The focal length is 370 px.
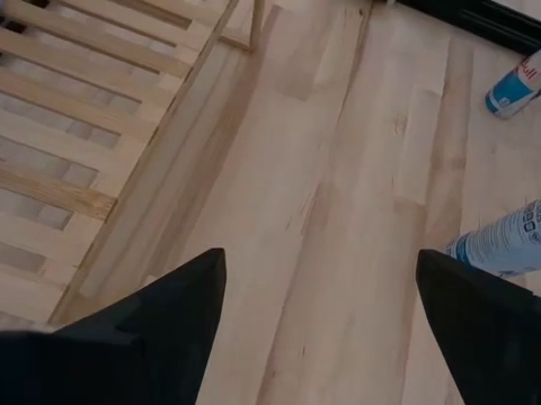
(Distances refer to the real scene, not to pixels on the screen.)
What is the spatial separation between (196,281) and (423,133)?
1.579ft

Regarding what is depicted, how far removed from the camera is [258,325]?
1.169 feet

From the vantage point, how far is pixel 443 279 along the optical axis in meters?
0.089

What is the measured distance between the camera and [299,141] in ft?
1.479

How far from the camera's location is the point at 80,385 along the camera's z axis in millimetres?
44

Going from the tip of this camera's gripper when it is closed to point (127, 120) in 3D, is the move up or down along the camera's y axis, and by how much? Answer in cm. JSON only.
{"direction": "up", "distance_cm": 7.0}

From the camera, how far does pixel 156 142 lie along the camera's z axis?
0.237 m

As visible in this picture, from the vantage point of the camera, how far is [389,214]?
0.430 metres

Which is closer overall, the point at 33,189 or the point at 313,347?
the point at 33,189

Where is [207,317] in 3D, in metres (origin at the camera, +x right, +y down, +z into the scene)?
(-0.015, 0.028, 0.090)

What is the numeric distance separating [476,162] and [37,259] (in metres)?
0.506

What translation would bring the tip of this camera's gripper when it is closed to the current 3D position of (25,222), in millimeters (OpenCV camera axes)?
(-145, -10, 89)

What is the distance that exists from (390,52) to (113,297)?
0.498 m

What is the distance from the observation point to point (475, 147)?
0.496 metres

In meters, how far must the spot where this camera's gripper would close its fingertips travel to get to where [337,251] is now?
0.300

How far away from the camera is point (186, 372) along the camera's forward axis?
0.078m

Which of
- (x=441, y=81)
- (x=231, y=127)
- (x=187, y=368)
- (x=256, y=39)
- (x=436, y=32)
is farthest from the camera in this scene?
(x=436, y=32)

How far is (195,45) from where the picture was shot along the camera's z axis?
0.864ft

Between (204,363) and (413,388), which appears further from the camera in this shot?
(413,388)

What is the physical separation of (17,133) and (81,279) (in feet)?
0.303

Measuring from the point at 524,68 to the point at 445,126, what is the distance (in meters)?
0.124

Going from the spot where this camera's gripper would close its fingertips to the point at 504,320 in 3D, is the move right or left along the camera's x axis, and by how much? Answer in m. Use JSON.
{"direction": "right", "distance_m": 0.028}

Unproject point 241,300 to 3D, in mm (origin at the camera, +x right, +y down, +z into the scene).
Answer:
(-28, 98, 363)

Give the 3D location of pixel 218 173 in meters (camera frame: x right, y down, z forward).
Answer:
(-0.058, -0.032, 0.415)

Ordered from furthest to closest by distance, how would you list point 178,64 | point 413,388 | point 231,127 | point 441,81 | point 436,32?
point 436,32, point 441,81, point 231,127, point 413,388, point 178,64

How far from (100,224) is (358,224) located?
29.0 cm

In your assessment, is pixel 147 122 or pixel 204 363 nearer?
pixel 204 363
